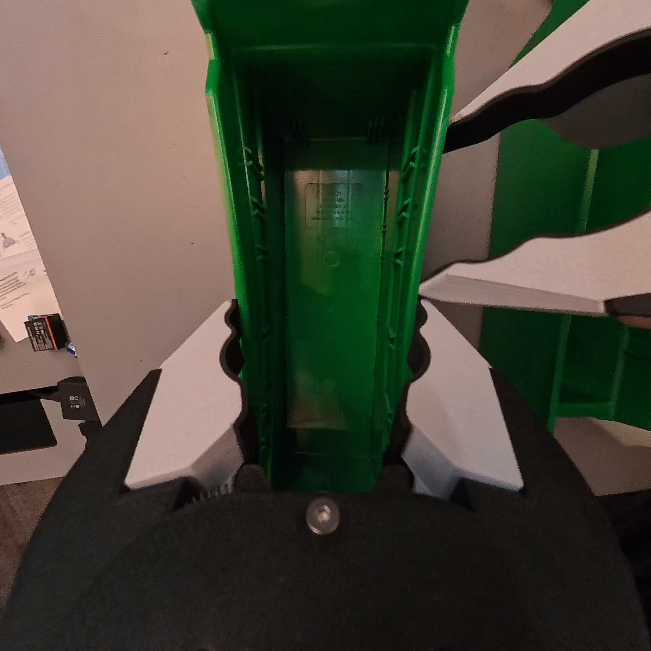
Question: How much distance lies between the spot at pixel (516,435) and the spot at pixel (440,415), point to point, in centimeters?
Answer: I get 2cm.

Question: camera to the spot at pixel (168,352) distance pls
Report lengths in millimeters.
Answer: Depth: 266mm.

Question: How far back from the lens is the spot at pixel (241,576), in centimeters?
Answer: Approximately 4cm.

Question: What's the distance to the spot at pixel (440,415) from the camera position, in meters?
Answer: Estimated at 0.07m.

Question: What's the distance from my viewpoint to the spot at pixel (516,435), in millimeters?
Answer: Its depth is about 67mm.

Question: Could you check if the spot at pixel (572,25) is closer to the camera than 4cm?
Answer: Nope

